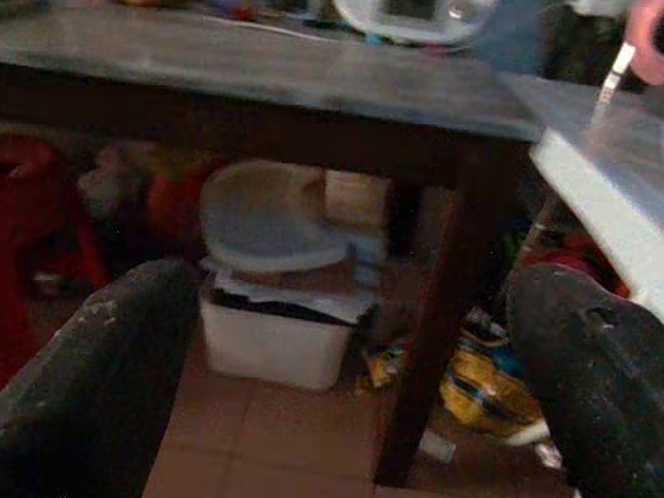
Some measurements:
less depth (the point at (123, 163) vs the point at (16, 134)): the point at (16, 134)
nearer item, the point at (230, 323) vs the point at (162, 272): the point at (162, 272)
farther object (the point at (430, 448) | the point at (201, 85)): the point at (430, 448)
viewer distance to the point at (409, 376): 73.6 cm
